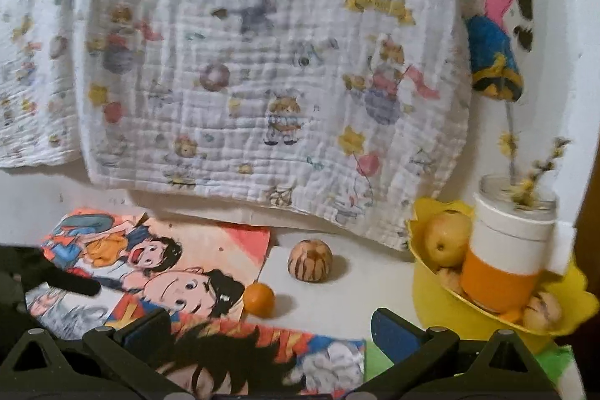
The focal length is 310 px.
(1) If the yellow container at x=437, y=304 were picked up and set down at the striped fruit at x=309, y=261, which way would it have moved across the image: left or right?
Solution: left
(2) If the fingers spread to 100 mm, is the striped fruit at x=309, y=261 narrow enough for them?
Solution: yes
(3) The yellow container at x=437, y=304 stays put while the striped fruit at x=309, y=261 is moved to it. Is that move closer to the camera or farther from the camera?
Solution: closer
